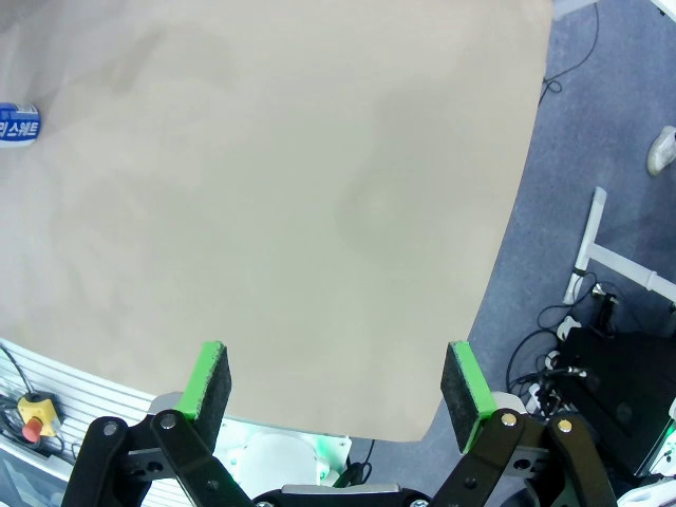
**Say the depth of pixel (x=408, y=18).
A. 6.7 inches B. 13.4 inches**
B

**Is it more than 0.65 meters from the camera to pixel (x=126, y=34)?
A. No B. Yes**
A

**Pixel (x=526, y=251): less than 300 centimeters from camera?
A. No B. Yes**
B

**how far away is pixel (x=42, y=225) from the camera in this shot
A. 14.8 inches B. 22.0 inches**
A

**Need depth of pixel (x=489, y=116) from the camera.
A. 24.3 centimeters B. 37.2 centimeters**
B

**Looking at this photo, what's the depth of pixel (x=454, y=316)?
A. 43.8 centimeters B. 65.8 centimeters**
A

